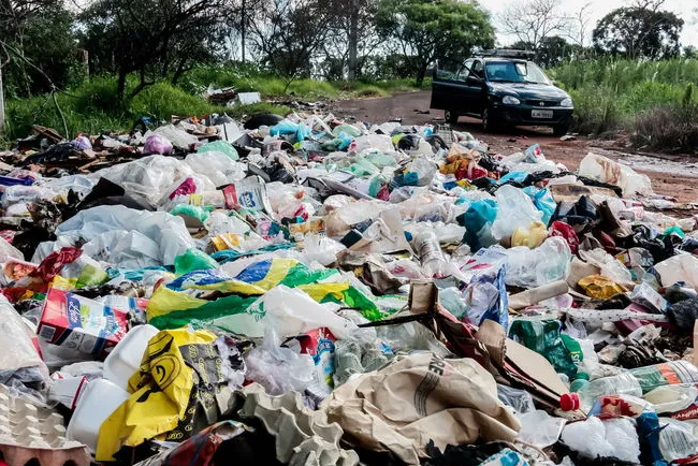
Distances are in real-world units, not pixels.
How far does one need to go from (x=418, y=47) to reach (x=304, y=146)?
24.1 m

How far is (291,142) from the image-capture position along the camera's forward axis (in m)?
8.59

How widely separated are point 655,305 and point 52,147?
6056 mm

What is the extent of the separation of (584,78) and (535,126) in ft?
14.1

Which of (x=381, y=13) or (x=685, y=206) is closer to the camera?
(x=685, y=206)

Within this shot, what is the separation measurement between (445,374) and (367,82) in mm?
25502

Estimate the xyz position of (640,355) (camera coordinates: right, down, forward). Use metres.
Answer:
(1.22, 0.52, 3.09)

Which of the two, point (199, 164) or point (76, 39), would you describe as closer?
point (199, 164)

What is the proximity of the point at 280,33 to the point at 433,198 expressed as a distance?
20.1m

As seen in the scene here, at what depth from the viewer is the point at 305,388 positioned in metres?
2.40

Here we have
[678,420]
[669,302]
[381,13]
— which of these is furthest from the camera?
[381,13]

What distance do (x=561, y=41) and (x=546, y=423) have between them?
32559mm

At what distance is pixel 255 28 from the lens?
2326 centimetres

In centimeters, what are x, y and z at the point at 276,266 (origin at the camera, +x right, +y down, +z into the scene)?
(-33, 15, 329)

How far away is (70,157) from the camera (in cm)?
685

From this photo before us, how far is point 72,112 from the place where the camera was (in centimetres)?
1070

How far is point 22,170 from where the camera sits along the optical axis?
6249 mm

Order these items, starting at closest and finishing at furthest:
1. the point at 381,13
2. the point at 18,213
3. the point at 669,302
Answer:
the point at 669,302
the point at 18,213
the point at 381,13

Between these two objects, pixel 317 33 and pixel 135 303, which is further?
pixel 317 33

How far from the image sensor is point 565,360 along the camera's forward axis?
2918mm

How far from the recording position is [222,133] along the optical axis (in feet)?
27.6

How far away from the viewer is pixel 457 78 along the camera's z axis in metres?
13.1

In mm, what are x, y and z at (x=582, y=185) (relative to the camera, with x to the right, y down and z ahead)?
(1939, -396, 6126)
